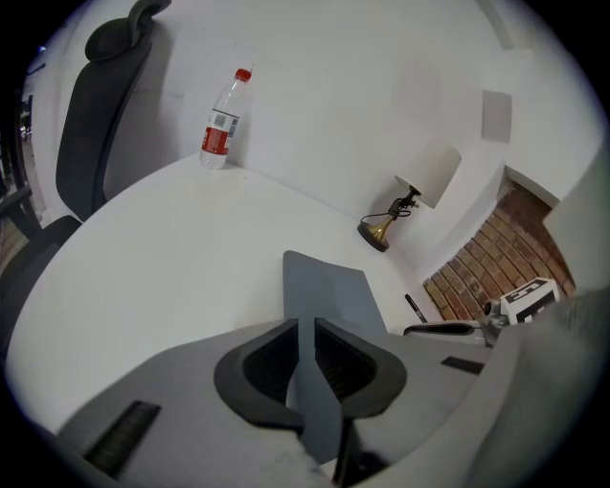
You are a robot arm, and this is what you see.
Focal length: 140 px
Point (264, 235) is how far from the camera? Answer: 21.9 centimetres
i need the depth for point (418, 273) Answer: 62.1 centimetres
How far into the scene is point (255, 200), counting from the camera? Answer: 28.1 centimetres
Does point (390, 319) appear closer to the camera than point (305, 176) in this picture? Write 1 for yes and 0 for no. Answer: 1
Depth to point (315, 259), please. Answer: 23.4 centimetres
